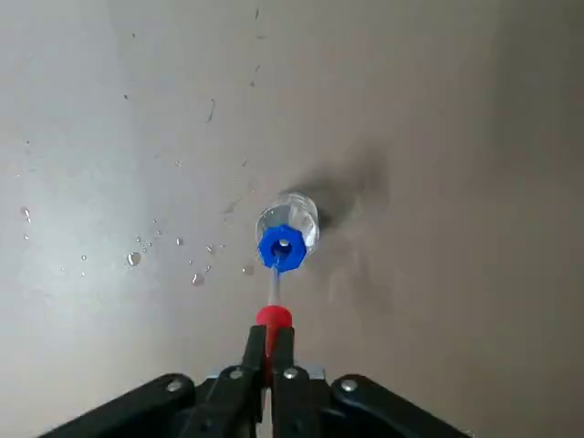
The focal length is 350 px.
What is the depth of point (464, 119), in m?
0.338
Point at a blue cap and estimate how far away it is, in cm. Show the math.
Pixel: (288, 255)
Endpoints: (262, 238), (303, 258)
Apparent span = √((303 − 262)² + (258 − 238)²) = 46 px
True span ≈ 3.4 cm
Depth = focal length × true span ÷ apparent span = 350 × 3.4 ÷ 46 = 25.9 cm
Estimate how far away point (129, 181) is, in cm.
36.5
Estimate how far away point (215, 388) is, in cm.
10.1
